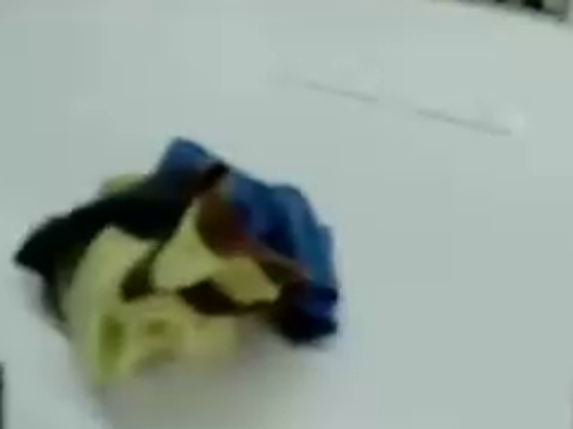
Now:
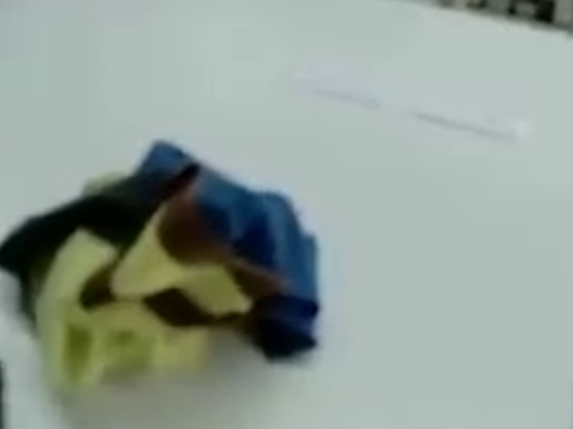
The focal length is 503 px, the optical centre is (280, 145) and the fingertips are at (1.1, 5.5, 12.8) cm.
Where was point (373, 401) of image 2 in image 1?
[393, 383]
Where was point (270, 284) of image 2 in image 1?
[294, 273]
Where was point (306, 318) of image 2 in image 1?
[327, 304]
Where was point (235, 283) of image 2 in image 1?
[263, 273]
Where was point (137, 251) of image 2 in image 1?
[175, 244]
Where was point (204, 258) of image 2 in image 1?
[236, 249]
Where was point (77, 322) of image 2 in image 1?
[113, 315]
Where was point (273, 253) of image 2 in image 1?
[294, 244]
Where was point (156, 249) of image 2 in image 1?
[195, 241]
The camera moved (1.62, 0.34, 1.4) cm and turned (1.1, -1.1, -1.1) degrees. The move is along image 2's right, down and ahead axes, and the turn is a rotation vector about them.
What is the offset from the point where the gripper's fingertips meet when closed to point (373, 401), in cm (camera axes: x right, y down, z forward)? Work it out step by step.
In image 1: (393, 383)
Lens distortion: significant, but it mostly cancels in the depth
Corrected for the turn = (393, 383) rotated by (-1.1, 1.1, 1.1) degrees = (400, 398)
Disparity in x = 400 - 373 = 27 px
Pixels from centre = 400 - 280 = 120 px
Depth = (focal length · move right - pixels from centre · move ahead) / disparity = (503 · 1.62 - 120 · 1.4) / 27 = (814.86 - 168) / 27 = 646.86 / 27 = 24.0 cm
Right of the camera ≈ 4.9 cm
Down from the camera ≈ 13.6 cm
From the fingertips = (right, down, depth) - fingertips = (4.9, 13.6, 24.0) - (1.1, 5.5, 12.8) = (3.8, 8.1, 11.2) cm
If I closed now, would that point be between the fingertips? no
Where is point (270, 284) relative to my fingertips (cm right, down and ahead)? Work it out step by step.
In image 1: (294, 273)
Lens distortion: small
Corrected for the turn = (294, 273) rotated by (-1.1, 1.1, 1.1) degrees = (301, 284)
Disparity in x = 301 - 270 = 31 px
Pixels from centre = 301 - 280 = 21 px
Depth = (focal length · move right - pixels from centre · move ahead) / disparity = (503 · 1.62 - 21 · 1.4) / 31 = (814.86 - 29.4) / 31 = 785.46 / 31 = 25.3 cm
Right of the camera ≈ -0.5 cm
Down from the camera ≈ 7.2 cm
From the fingertips = (right, down, depth) - fingertips = (-0.5, 7.2, 25.3) - (1.1, 5.5, 12.8) = (-1.6, 1.7, 12.5) cm
If I closed now, would that point be between the fingertips? no
